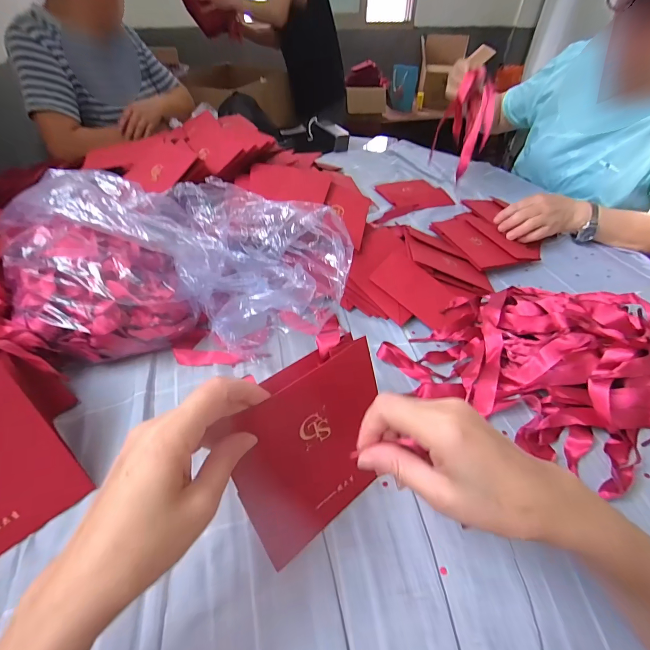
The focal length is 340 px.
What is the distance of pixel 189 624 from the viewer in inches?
9.66

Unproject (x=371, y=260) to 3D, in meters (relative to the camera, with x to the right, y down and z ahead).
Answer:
(0.068, -0.095, 0.497)

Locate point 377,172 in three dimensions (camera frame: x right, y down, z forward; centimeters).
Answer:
(14.1, -40.8, 90.3)

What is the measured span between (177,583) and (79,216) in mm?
349

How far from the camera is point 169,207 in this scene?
1.455 feet

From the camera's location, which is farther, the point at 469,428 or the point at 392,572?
the point at 392,572

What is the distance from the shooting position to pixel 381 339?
0.458 metres

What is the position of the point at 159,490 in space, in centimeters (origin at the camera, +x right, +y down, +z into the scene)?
(-8.1, 8.1, 16.6)

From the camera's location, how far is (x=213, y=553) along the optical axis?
0.905 ft

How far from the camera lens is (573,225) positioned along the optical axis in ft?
1.984

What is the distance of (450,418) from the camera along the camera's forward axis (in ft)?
0.635

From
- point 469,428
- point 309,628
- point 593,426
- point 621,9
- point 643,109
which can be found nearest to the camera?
point 469,428

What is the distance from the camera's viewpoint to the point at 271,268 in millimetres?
436

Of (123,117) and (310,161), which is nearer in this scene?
(310,161)

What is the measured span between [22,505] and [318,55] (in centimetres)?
188.2

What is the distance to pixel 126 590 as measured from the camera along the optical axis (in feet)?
0.502

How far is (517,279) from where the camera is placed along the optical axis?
1.815ft

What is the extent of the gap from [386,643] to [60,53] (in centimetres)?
133.5

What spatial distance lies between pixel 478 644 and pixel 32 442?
0.383 metres

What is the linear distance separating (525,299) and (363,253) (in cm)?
22.2

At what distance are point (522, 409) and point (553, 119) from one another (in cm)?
70.5

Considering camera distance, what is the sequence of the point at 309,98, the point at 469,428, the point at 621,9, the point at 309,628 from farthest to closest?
the point at 309,98 > the point at 621,9 > the point at 309,628 > the point at 469,428
